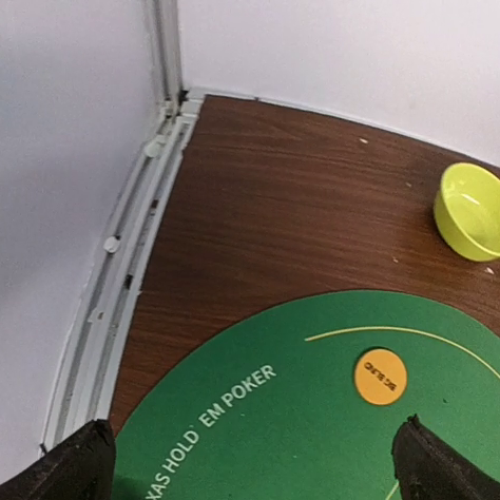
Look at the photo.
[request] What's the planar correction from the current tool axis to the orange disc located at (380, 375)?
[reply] right: 10.8 cm / down: 11.9 cm
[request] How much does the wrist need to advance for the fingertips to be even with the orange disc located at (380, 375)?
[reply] 15.4 cm
